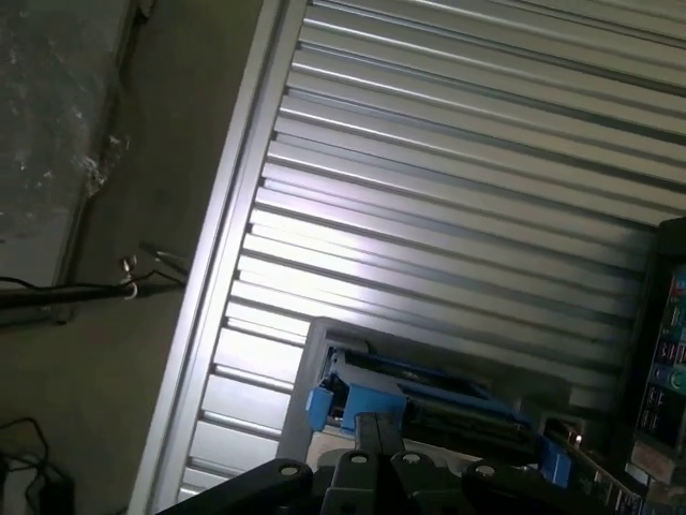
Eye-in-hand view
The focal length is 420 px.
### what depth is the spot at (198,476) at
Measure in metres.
From where the picture was taken, the spot at (198,476) is about 0.340 m away.

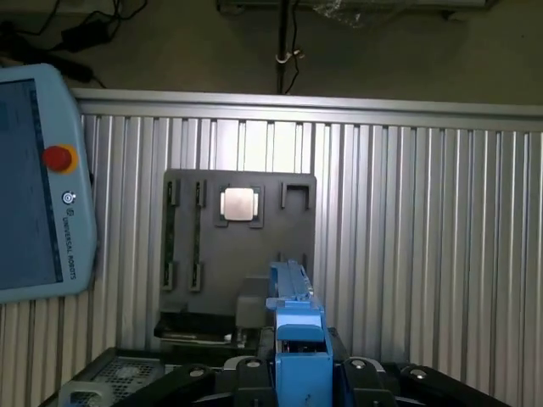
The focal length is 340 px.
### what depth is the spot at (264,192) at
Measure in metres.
From where the picture was taken, the spot at (264,192) is about 0.447 m away.

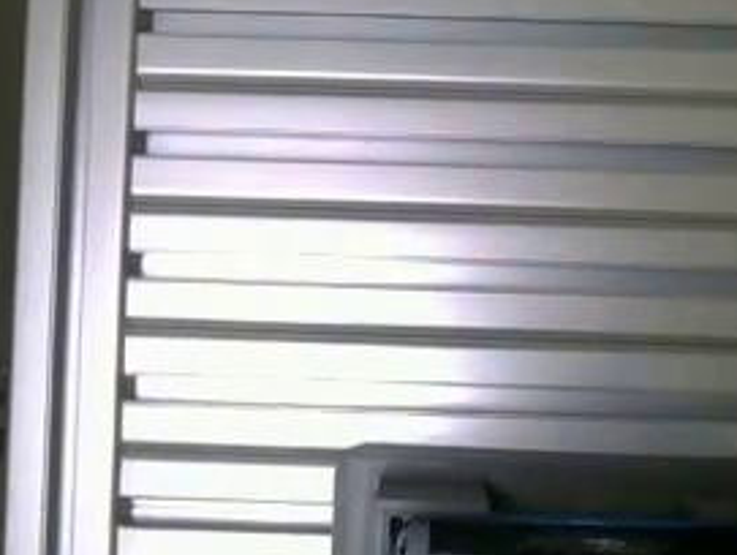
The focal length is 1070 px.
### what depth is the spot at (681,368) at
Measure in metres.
From where the picture was taken, the spot at (681,368) is about 0.336 m away.

